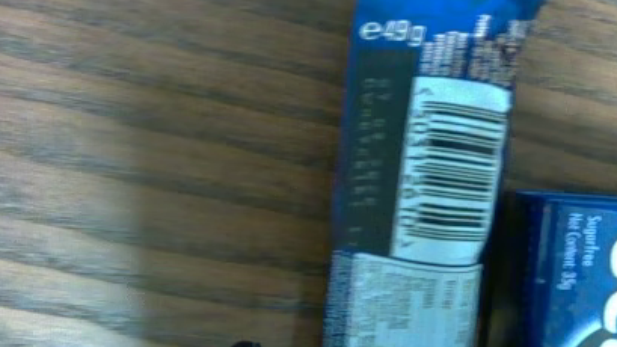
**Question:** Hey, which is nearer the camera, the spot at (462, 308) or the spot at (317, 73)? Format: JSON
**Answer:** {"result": "spot at (462, 308)"}

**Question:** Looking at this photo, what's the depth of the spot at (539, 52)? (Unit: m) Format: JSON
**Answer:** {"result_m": 0.104}

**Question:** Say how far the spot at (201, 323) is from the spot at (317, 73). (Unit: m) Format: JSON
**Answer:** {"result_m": 0.059}

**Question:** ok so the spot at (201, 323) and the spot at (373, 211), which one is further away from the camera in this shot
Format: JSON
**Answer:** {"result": "spot at (201, 323)"}

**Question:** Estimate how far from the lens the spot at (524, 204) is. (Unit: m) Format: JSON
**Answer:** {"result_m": 0.093}

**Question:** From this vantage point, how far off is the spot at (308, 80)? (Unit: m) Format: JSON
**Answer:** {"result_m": 0.104}

